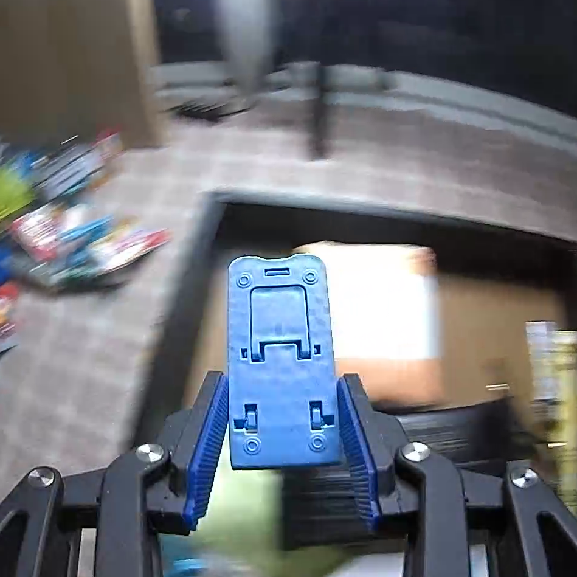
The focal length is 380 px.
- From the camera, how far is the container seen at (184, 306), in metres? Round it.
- about 0.24 metres
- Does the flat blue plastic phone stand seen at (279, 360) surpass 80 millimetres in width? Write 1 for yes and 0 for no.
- 0
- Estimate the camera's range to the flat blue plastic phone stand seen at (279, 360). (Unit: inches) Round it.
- about 5 inches
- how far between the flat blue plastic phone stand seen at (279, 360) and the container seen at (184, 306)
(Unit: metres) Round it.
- about 0.13 metres
